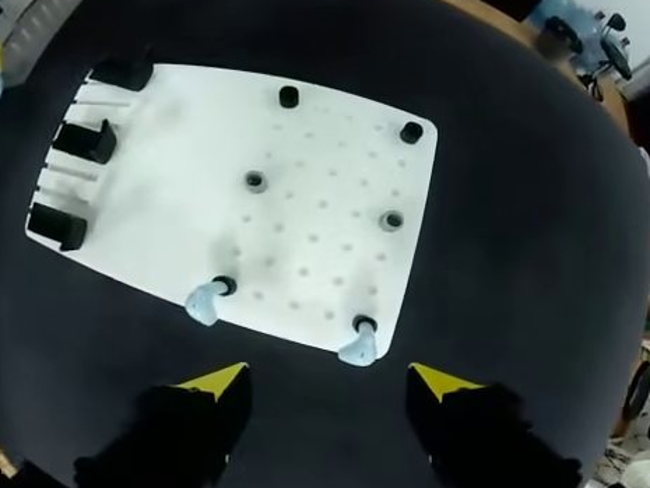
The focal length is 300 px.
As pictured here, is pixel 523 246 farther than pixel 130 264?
Yes

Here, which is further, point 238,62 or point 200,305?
point 238,62

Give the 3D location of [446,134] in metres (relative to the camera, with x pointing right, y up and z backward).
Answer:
(0.085, 0.079, -0.189)

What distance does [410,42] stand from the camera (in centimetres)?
19.7

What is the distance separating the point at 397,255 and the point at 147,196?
162mm

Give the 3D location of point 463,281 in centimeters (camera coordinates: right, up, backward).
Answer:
(9.0, -2.4, -17.8)

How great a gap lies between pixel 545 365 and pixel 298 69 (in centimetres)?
29.9

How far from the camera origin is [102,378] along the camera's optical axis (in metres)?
0.152

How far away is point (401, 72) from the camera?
19.2 cm

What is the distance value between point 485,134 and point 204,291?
0.217 m

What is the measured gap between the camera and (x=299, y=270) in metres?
0.167

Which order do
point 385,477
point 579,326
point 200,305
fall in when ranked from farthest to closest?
point 579,326 > point 385,477 > point 200,305

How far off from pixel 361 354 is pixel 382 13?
0.880ft

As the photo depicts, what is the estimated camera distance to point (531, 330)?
179 mm

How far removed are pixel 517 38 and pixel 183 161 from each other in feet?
1.154

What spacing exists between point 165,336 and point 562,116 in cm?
38.9

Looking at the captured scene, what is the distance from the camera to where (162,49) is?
181 millimetres

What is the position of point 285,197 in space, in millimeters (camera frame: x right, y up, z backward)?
(-23, 27, -171)

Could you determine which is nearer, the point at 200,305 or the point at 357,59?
the point at 200,305

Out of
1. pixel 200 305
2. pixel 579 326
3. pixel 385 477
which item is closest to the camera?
pixel 200 305

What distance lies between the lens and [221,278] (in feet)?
0.514

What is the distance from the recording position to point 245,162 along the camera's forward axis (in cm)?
17.1

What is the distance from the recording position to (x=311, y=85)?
0.180m
